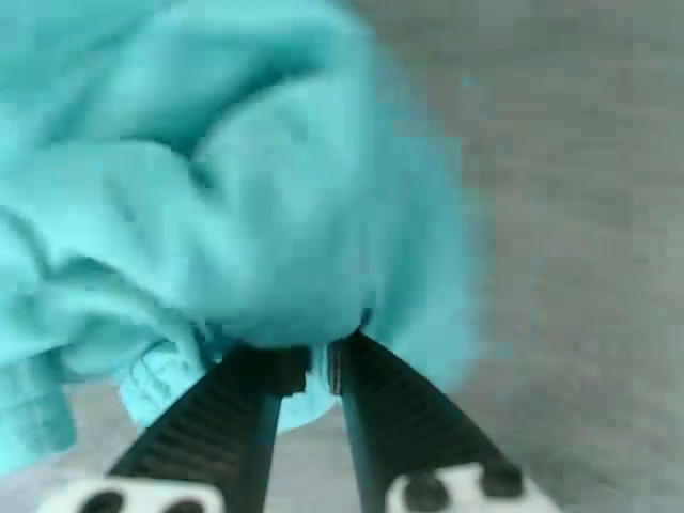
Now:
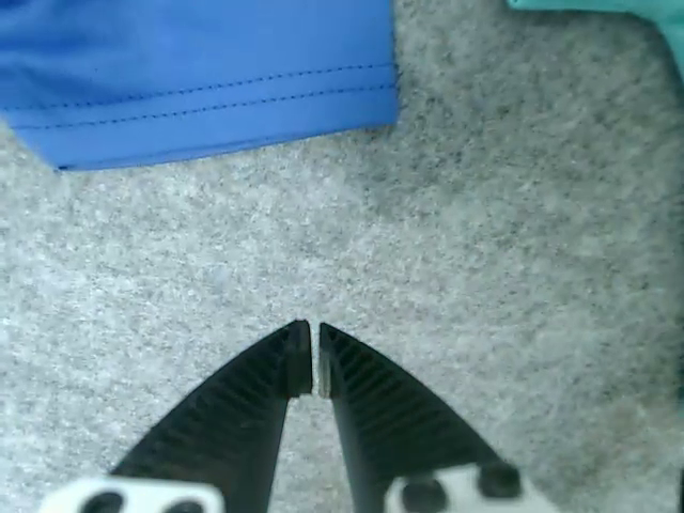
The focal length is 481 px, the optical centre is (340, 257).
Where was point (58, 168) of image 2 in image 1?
out of view
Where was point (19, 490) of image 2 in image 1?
out of view
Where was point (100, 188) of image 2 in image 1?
out of view
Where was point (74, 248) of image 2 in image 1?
out of view
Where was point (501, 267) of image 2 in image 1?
hidden
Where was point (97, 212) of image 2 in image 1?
out of view
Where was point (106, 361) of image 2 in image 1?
out of view
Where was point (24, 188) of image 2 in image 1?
out of view
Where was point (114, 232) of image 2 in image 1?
out of view
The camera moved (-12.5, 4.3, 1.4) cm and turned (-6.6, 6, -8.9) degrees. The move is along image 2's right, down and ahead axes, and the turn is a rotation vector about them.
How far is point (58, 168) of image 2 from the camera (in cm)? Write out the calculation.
In image 1: out of view, so can't triangulate
Depth ~ 14.8 cm
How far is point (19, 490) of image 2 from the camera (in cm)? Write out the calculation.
In image 1: out of view, so can't triangulate
Depth ~ 22.6 cm
